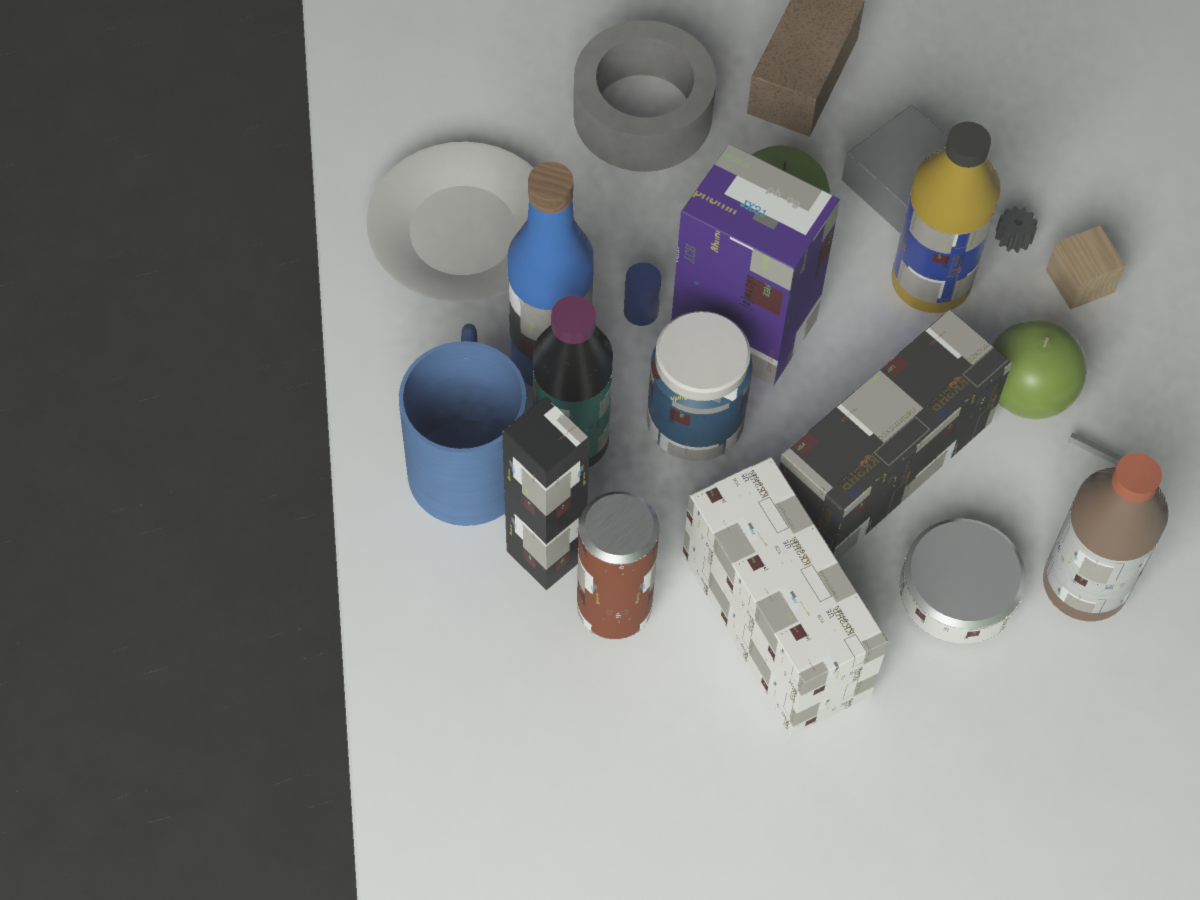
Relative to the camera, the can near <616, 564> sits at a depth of 154 cm.
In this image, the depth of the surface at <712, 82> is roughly 182 cm.
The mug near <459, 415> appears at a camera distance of 172 cm.
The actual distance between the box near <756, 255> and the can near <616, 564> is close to 24 cm.
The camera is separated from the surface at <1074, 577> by 162 cm.
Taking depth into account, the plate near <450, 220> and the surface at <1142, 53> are 58 cm apart.
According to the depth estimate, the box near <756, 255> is 162 cm from the camera.
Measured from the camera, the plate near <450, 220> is 181 cm away.
